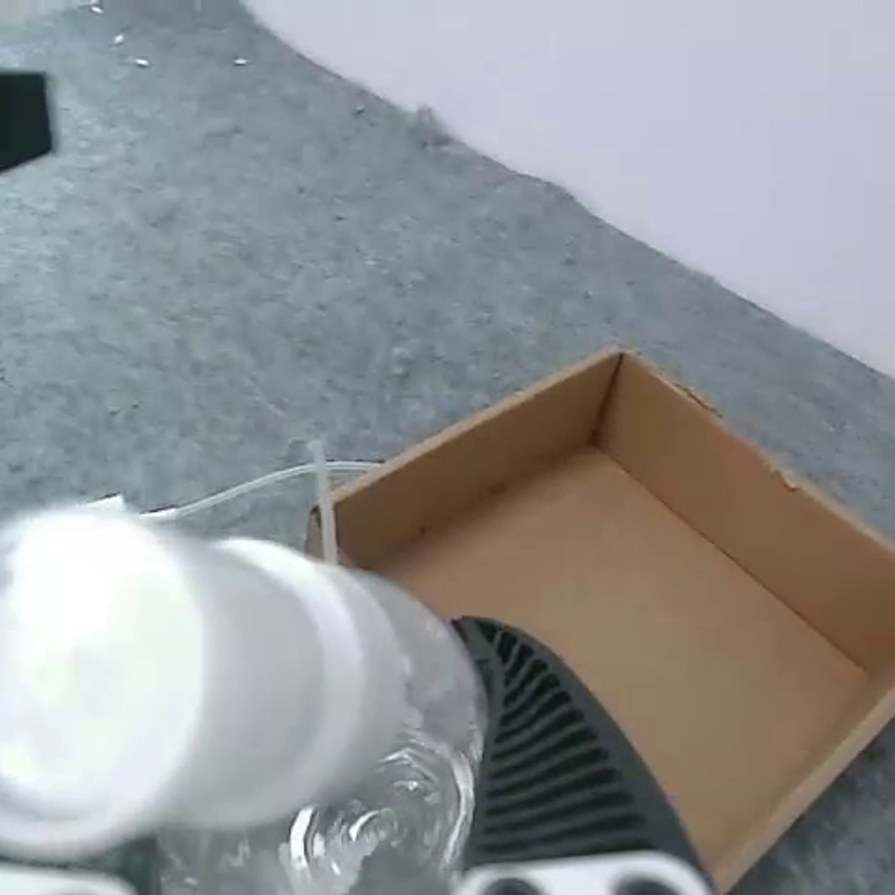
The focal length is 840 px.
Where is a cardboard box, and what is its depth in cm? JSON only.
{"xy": [490, 471], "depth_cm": 33.9}
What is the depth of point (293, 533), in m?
0.328
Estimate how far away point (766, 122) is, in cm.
42.0
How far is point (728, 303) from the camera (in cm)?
46.4
